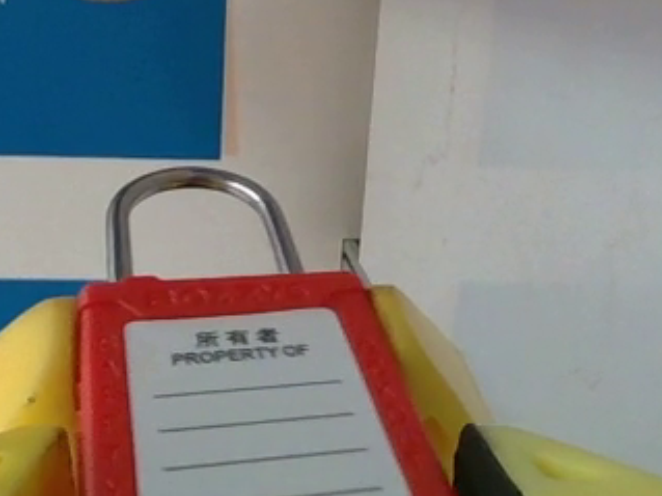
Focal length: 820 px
**Question:** does the spot at pixel [571, 314] sit closer to the lens than the steel shackle at [202, 221] does
Format: JSON
**Answer:** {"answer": true}

**Question:** Is the spot at pixel [312, 320] in excess of 2 inches from the lens? Format: JSON
**Answer:** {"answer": true}

**Question:** Give me the depth of the spot at pixel [331, 127]. Use inches. Format: JSON
**Answer:** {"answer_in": 29.9}

**Question:** Could you estimate how far the spot at pixel [3, 463] is from the camera (inches)? Format: JSON
**Answer:** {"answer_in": 3.1}

**Question:** Which lies at a shorter distance from the camera: the spot at pixel [125, 438] or the spot at pixel [575, 28]? Format: JSON
**Answer:** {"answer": "spot at pixel [125, 438]"}

